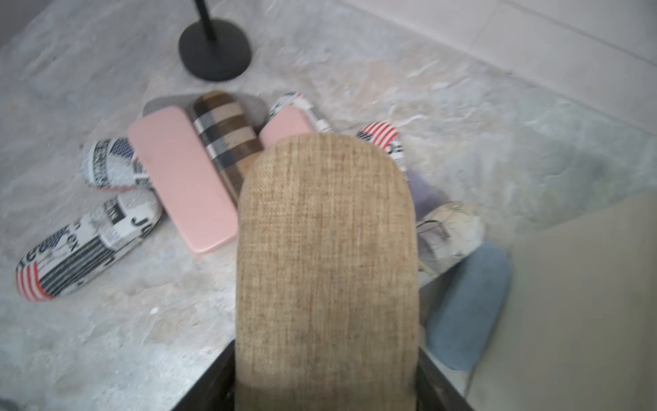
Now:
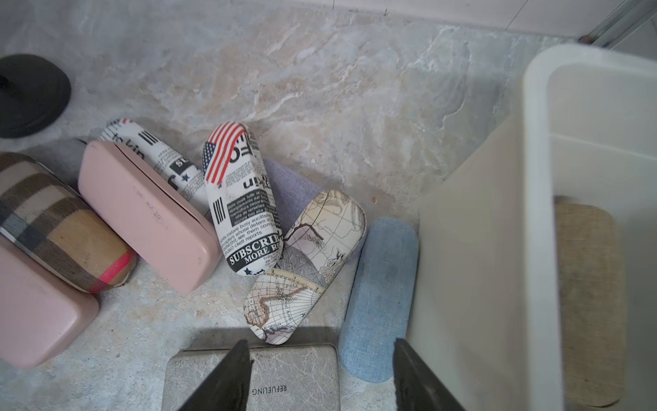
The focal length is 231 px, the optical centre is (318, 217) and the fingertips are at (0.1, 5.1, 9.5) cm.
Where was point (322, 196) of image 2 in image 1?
[454, 204]
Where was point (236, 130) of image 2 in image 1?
[393, 130]
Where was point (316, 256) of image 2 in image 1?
[439, 248]
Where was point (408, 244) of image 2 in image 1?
[504, 268]
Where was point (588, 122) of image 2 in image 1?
out of view
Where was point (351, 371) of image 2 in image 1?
[436, 353]
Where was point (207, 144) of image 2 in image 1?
[363, 133]
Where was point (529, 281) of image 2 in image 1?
out of view
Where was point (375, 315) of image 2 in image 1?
[467, 313]
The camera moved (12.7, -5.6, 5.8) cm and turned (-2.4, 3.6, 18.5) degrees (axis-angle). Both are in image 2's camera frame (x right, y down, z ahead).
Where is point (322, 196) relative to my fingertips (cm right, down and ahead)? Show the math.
Same point in image 1: (454, 204)
Lens distortion: small
With the camera's turn undone = (454, 204) rotated by (2.4, -3.6, -18.5) degrees = (424, 156)
Parallax in x = 424 − 322 = 102 px
Pixels from centre = 424 − 318 = 106 px
Depth = (focal length × move right − pixels from centre × move ahead) / parallax = (231 × 12.7 − 106 × 5.8) / 102 = (2933.7 − 614.8) / 102 = 2318.9 / 102 = 22.7 cm
Right of the camera ≈ 0.4 cm
Down from the camera ≈ -1.9 cm
Offset = (right, down, depth) − fingertips = (0.4, -1.9, 22.7) − (0.1, 5.1, 9.5) = (0.3, -7.0, 13.2) cm
Between the fingers? no
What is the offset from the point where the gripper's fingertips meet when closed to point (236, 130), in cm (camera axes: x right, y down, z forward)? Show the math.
Same point in image 1: (393, 130)
Lens distortion: small
With the camera's turn undone = (393, 130) rotated by (2.4, -3.6, -18.5) degrees = (346, 103)
Parallax in x = 346 − 236 = 110 px
Pixels from centre = 346 − 318 = 28 px
Depth = (focal length × move right − pixels from centre × move ahead) / parallax = (231 × 12.7 − 28 × 5.8) / 110 = (2933.7 − 162.4) / 110 = 2771.3 / 110 = 25.2 cm
Right of the camera ≈ -8.9 cm
Down from the camera ≈ -8.9 cm
Offset = (right, down, depth) − fingertips = (-8.9, -8.9, 25.2) − (0.1, 5.1, 9.5) = (-9.0, -14.0, 15.7) cm
Between the fingers? no
